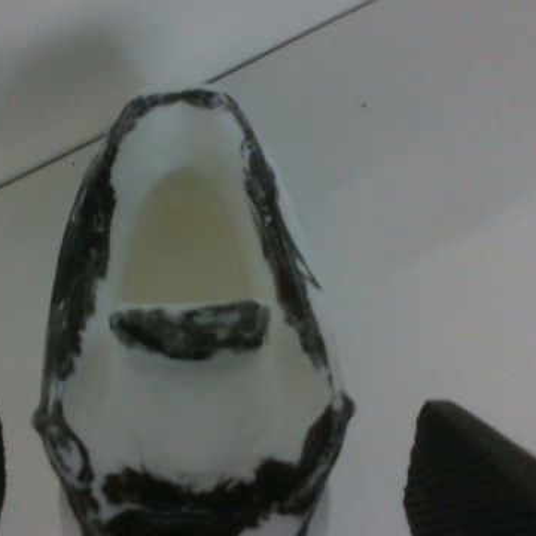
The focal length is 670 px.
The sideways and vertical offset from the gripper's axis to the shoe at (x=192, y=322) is 3 mm left and 29 mm up.
